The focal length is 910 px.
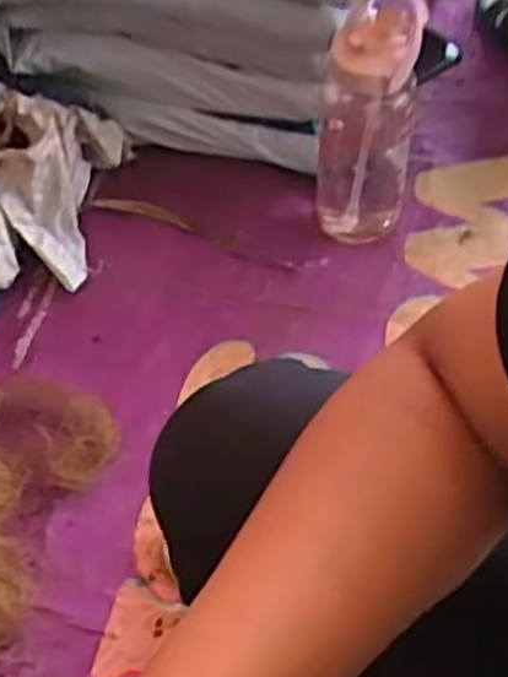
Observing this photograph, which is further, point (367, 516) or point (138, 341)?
point (138, 341)

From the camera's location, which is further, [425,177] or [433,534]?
[425,177]

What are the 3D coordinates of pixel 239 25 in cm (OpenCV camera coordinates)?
(-1.7, -36.3, 107.5)

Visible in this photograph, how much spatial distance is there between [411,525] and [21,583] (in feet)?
2.018

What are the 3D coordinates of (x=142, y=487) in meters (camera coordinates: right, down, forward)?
(-0.121, 0.163, 0.983)

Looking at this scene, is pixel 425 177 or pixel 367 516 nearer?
pixel 367 516

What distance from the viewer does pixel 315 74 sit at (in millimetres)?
1095

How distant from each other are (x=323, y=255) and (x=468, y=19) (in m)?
0.527

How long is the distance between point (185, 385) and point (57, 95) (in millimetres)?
448

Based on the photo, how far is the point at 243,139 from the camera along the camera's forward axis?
123.4cm

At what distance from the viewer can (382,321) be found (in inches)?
44.84

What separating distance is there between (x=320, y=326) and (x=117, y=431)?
11.72 inches

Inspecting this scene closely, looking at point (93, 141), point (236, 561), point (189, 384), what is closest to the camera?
point (236, 561)

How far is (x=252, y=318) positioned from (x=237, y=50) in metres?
0.321

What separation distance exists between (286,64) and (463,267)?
0.334 metres

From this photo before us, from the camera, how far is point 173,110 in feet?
3.970

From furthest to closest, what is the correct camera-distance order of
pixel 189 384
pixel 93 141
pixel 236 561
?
pixel 93 141
pixel 189 384
pixel 236 561

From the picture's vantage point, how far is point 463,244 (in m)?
1.174

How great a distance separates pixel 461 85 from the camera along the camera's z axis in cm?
131.8

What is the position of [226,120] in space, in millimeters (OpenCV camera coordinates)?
(-36, -285, 1209)

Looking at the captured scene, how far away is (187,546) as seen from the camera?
1.642ft

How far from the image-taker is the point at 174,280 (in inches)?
44.76

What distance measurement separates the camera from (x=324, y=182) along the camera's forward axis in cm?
115.5
